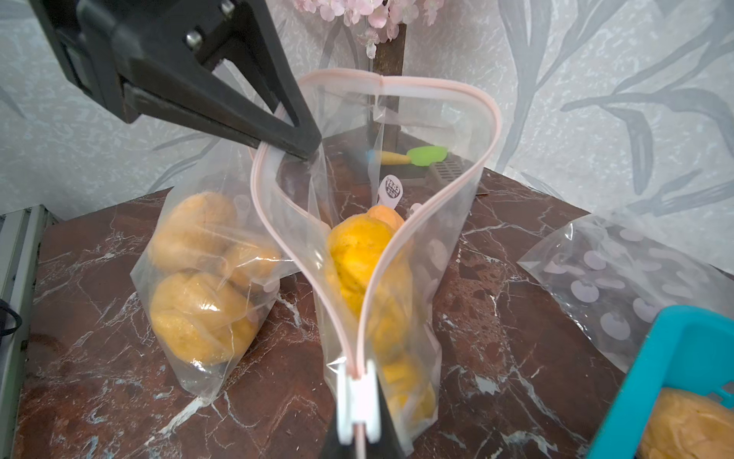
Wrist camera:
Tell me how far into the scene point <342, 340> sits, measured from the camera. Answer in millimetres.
Roughly 84 mm from the viewpoint.
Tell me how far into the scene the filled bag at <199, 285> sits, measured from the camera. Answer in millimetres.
Roughly 219 mm from the viewpoint.
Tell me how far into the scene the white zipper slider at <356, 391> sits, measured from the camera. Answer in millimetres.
Roughly 79 mm from the viewpoint.
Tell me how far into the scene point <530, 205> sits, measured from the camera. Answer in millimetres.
Roughly 444 mm from the viewpoint.
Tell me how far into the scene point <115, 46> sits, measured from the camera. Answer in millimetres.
Roughly 81 mm from the viewpoint.
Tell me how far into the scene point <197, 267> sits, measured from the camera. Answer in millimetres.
Roughly 221 mm from the viewpoint.
